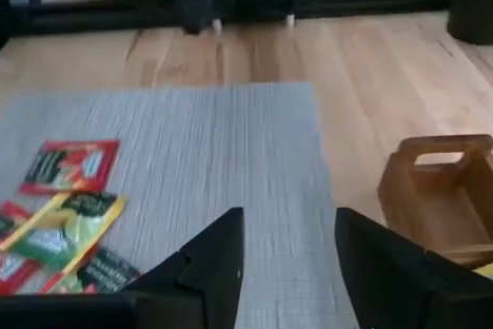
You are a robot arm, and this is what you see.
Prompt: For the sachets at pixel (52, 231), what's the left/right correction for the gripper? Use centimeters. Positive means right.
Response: -18.3

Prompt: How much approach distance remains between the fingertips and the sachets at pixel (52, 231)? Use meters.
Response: 0.142

